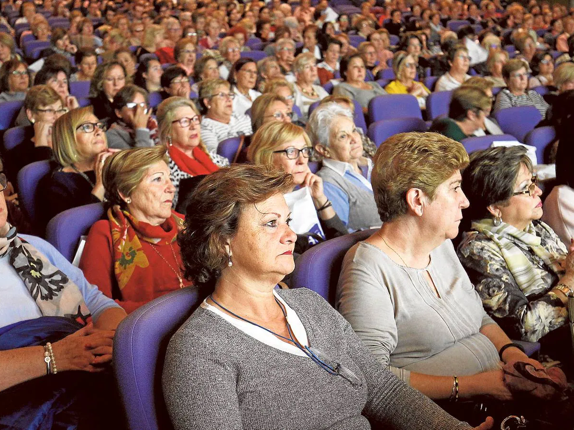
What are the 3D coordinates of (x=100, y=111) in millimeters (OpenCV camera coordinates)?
(-1198, -669, 4097)

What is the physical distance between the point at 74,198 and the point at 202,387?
1.67 meters

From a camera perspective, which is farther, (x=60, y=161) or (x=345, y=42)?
(x=345, y=42)

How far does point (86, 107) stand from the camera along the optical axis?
298 cm

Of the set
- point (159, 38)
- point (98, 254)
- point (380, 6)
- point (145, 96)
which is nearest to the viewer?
point (98, 254)

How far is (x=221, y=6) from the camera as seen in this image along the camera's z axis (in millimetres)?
10477

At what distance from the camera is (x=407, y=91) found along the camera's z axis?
19.8 ft

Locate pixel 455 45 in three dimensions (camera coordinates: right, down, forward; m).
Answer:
(1.72, -1.74, 6.63)

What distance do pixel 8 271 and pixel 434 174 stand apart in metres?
1.19

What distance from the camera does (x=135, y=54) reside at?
6.55 m

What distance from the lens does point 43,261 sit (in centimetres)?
184

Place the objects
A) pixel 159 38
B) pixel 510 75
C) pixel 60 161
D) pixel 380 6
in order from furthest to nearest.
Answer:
1. pixel 380 6
2. pixel 159 38
3. pixel 510 75
4. pixel 60 161

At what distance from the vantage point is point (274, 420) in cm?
132

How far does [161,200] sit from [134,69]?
3882 millimetres

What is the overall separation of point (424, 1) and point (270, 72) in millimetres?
7207

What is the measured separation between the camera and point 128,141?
373 cm

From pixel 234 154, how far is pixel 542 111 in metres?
3.07

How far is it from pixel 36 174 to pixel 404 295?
184 cm

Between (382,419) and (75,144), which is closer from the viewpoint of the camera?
(382,419)

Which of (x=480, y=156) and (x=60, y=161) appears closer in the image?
(x=480, y=156)

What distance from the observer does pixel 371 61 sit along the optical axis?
687 cm

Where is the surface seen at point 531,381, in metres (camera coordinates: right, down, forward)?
(0.61, 0.42, 1.62)

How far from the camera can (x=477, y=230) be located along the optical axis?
2.08 meters
